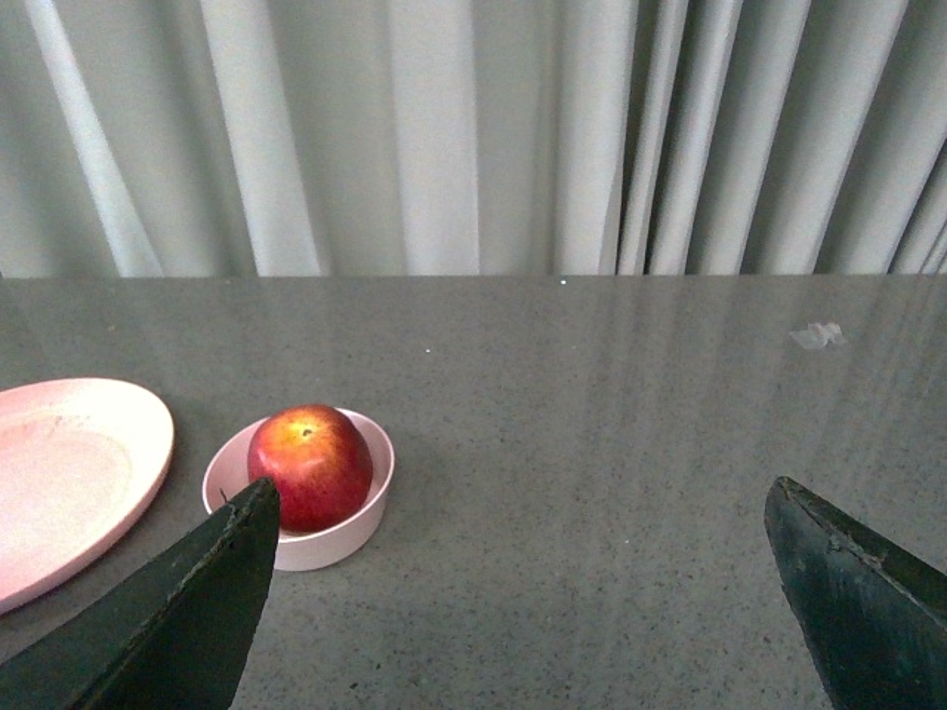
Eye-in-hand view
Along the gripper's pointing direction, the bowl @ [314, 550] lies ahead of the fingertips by 17.2 centimeters.
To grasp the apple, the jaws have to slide left.
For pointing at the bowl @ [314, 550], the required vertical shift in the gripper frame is down.
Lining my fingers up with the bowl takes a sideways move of 10.4 centimeters left.
